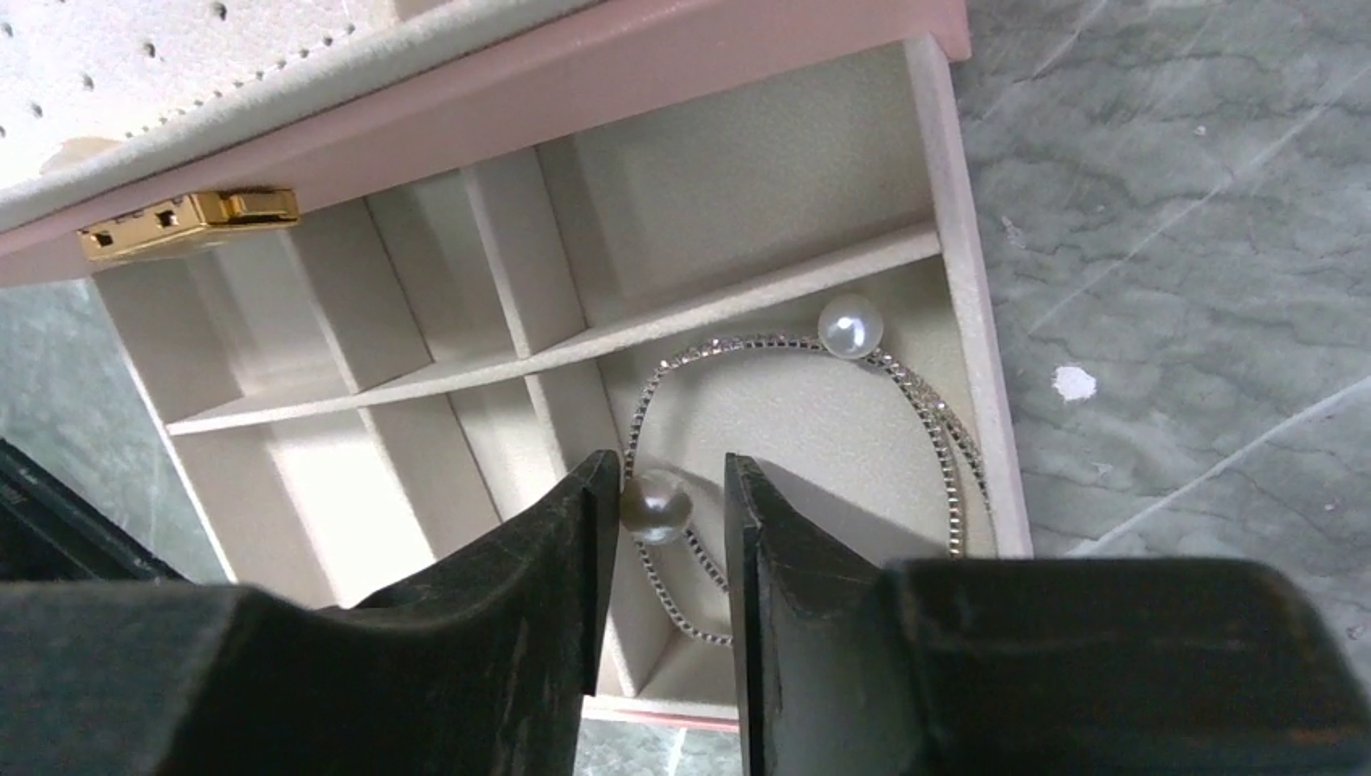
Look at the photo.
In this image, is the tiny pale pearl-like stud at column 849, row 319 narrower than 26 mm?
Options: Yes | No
Yes
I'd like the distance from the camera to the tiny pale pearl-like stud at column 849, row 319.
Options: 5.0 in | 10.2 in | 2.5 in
5.0 in
